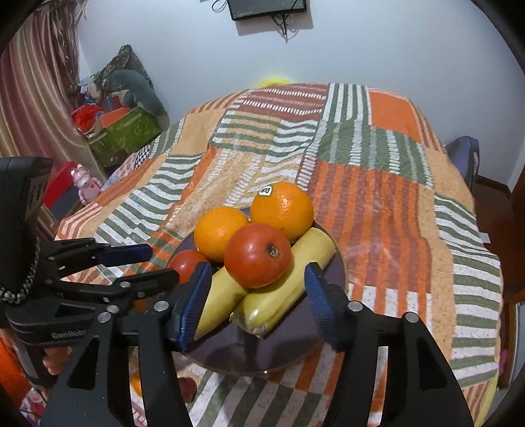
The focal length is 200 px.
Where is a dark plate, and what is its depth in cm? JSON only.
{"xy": [228, 350], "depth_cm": 14.7}
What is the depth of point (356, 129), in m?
0.306
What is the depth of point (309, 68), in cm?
86.0
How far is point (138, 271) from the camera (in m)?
0.231
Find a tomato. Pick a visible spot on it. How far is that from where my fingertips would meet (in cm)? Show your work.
Where the fingertips would meet: pixel (258, 273), depth ≈ 12.9 cm
Tomato: pixel (258, 254), depth ≈ 13.6 cm
Ahead = object depth - fingertip depth = 13.6 - 12.9 = 0.7 cm
Right of the fingertips ≈ 0.0 cm
Down from the fingertips ≈ -1.2 cm
Straight-line distance = √(ahead² + right² + down²) = √(0.7² + 0.0² + (-1.2)²) = 1.4 cm
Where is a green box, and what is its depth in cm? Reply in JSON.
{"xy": [137, 128], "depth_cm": 119.4}
